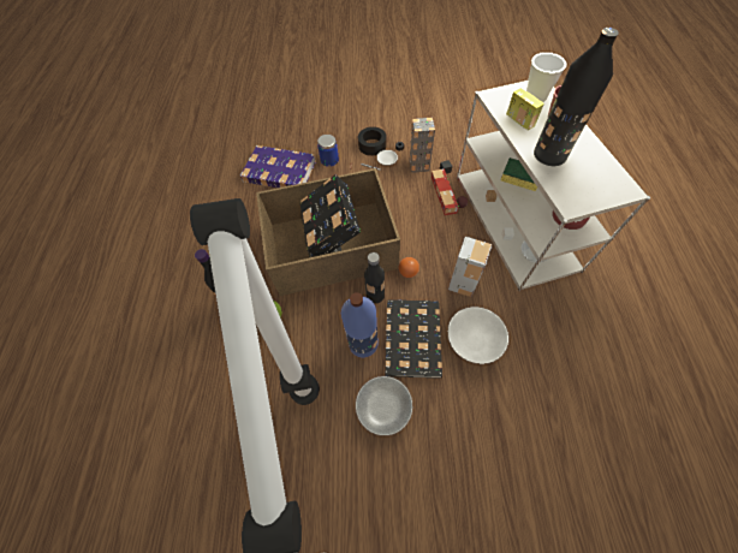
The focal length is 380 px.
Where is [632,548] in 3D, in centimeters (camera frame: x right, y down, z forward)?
(61.6, 63.5, 88.4)

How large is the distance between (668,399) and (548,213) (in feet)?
2.00

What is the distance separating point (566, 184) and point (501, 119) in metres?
0.28

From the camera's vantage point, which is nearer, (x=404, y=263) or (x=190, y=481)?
(x=190, y=481)

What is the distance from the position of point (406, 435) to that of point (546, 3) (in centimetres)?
233.3

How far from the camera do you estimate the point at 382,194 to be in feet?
3.99

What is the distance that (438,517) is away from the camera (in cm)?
93.0

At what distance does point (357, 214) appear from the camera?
139.1 cm

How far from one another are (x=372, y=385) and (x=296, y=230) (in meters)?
0.62

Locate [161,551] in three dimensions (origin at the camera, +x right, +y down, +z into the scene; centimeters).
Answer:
(-49.6, 65.8, 92.2)

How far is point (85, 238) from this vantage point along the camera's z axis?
138.9 cm

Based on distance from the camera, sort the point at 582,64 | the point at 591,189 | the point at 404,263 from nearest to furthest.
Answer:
1. the point at 582,64
2. the point at 591,189
3. the point at 404,263

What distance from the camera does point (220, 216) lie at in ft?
1.82

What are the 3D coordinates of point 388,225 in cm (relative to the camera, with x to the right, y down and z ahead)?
(6.5, -16.5, 123.3)

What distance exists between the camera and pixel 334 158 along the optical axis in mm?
1483

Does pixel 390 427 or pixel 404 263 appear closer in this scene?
pixel 390 427

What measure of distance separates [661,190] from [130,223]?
1.97 metres

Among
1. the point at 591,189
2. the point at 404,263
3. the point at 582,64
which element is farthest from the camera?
the point at 404,263

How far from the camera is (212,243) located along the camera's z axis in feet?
1.84

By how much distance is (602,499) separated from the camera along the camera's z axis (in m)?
0.93

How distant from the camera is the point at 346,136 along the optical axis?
1.60 m

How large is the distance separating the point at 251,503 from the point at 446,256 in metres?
0.95
